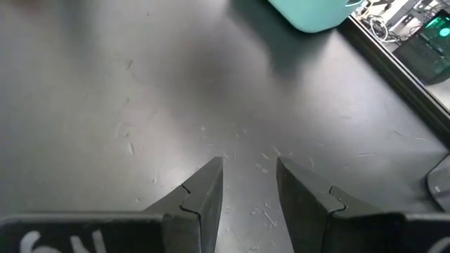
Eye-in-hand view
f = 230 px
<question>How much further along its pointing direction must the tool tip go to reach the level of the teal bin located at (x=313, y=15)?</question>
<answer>0.262 m</answer>
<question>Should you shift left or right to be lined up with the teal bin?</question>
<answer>right</answer>
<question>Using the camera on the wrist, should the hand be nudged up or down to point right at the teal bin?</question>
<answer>up</answer>
